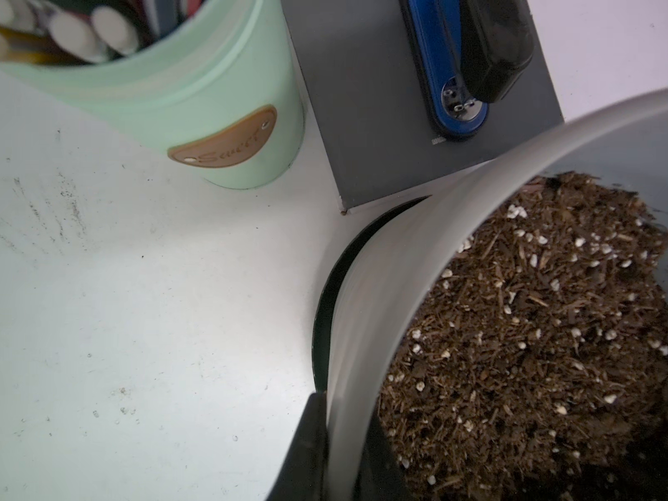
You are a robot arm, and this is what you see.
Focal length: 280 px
range to pixel column 633, row 301 (cm): 13.1
farther item, pixel column 259, row 269 vs pixel column 620, row 338: pixel column 259, row 269
measured distance pixel column 259, row 269 to pixel column 575, row 452 (cm): 21.9
pixel column 192, row 485 camera range (cm): 23.3
pixel column 515, row 306 depth (cm): 13.1
pixel column 192, row 485 ↔ pixel column 633, row 301 distance (cm): 32.0
pixel column 515, row 306 to pixel column 317, row 86 dist (cm): 17.2
pixel column 575, row 452 z-depth (cm): 13.6
